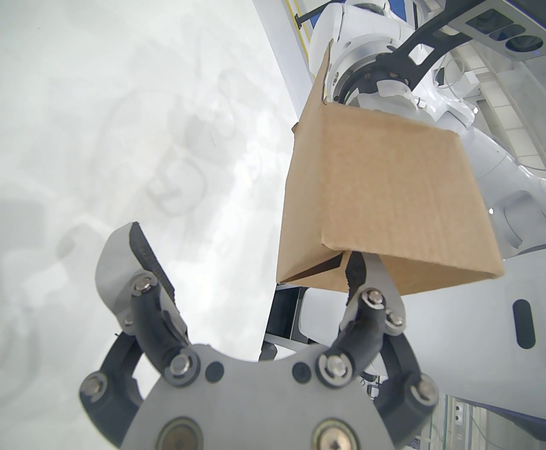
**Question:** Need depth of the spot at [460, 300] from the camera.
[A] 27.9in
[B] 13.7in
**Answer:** B

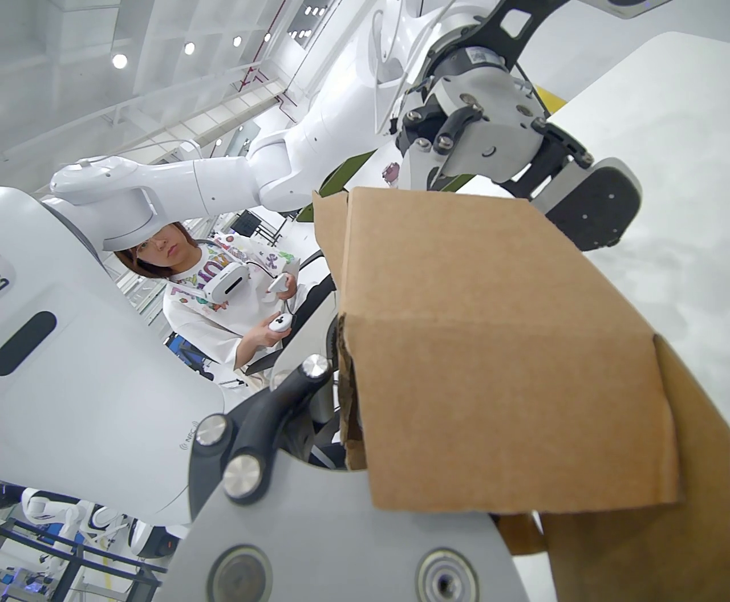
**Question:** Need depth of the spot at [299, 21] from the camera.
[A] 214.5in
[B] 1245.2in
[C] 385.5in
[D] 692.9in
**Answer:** A

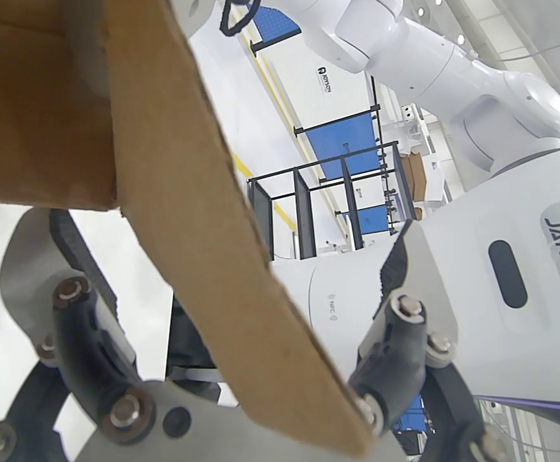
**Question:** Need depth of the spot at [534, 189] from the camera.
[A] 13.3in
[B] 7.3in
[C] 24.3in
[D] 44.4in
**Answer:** A

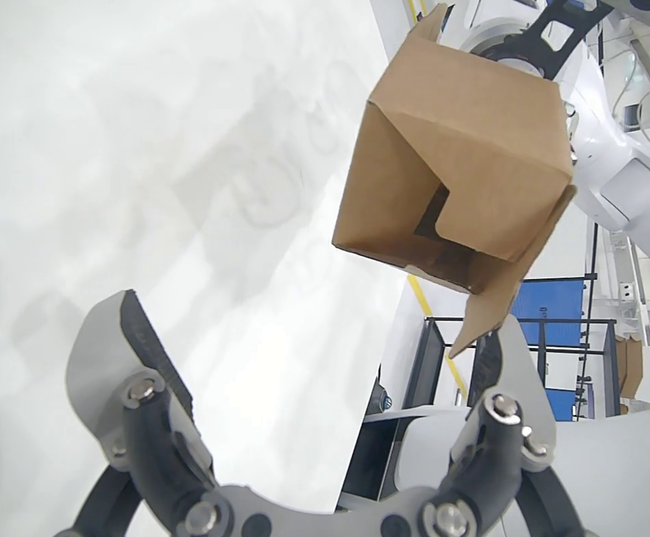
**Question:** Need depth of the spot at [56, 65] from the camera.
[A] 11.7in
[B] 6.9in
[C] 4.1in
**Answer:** B

